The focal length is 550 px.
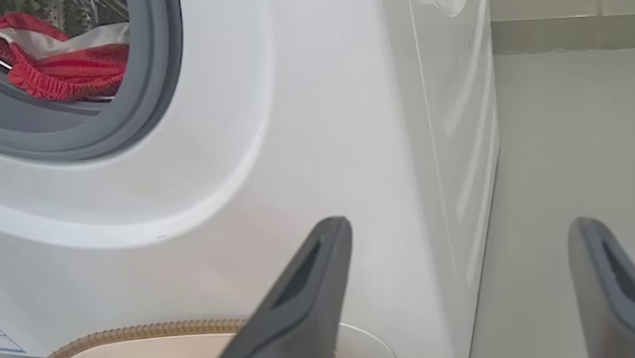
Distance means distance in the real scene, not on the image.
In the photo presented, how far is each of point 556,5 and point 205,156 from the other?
81.6 centimetres

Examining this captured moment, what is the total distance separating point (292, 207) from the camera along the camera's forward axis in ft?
1.289

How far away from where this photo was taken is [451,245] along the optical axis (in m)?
0.433

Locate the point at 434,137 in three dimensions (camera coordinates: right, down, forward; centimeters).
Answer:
(8.2, -2.8, 37.6)

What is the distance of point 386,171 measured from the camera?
0.342 meters

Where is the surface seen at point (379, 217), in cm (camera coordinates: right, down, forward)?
(4.3, 2.7, 37.1)

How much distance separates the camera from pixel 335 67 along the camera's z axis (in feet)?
1.004

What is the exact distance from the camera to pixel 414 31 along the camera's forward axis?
32.8 centimetres

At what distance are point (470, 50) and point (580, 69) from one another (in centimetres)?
53.8

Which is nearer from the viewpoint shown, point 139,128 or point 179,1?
point 179,1

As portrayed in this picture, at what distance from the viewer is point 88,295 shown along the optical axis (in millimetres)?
557

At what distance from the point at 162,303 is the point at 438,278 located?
0.259 m

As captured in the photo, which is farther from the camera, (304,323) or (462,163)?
(462,163)

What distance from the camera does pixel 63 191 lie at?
0.496m

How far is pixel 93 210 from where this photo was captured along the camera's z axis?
498 mm

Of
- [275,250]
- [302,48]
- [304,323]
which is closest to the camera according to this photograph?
[304,323]

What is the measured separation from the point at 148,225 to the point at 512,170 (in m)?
0.498

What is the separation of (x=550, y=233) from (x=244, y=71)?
1.509 feet

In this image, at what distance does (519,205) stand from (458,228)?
0.866 ft

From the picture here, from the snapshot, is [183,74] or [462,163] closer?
[183,74]

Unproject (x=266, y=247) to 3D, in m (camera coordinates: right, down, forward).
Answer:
(-0.035, 0.052, 0.431)

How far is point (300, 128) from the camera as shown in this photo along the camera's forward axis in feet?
1.126

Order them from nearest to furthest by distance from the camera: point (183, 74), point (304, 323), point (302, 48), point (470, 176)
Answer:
point (304, 323)
point (302, 48)
point (183, 74)
point (470, 176)
